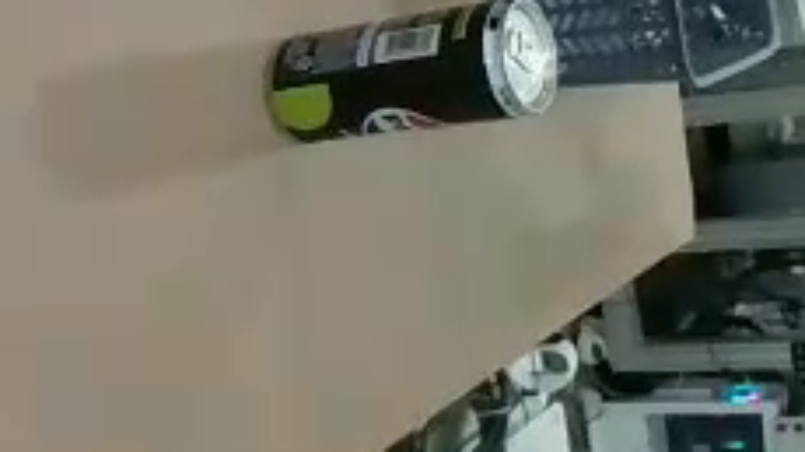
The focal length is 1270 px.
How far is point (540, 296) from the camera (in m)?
0.880
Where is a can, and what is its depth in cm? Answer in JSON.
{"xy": [467, 64], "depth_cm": 57.3}
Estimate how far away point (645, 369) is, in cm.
283.8
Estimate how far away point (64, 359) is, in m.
0.524
